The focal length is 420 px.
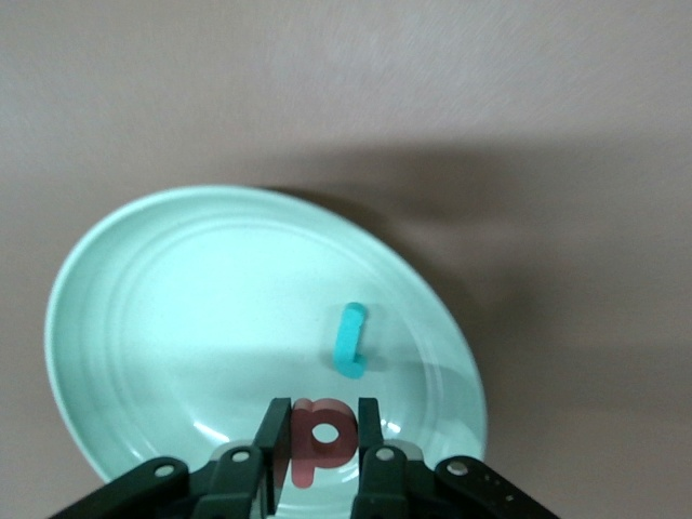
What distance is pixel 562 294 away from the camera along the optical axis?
16.7 centimetres

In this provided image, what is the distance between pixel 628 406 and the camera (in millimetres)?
177

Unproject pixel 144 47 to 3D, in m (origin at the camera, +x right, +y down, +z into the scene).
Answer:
(-0.081, -0.086, 0.165)

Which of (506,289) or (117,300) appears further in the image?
(117,300)

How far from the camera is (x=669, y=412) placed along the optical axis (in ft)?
0.57

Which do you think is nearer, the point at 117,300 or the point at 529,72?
the point at 529,72

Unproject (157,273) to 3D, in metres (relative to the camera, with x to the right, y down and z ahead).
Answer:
(-0.086, 0.004, 0.186)

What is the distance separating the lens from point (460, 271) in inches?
6.73

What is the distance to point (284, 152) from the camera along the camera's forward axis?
16.8 cm

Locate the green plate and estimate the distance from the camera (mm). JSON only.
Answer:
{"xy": [183, 324], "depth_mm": 196}

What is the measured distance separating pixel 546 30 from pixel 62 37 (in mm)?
186

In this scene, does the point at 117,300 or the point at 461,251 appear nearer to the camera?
the point at 461,251

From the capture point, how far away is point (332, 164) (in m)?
0.17

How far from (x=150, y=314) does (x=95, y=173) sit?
2.69 inches

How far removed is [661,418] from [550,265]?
0.09 m

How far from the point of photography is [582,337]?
6.74 inches

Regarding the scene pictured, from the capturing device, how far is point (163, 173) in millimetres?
181

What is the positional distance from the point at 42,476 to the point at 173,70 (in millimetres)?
265
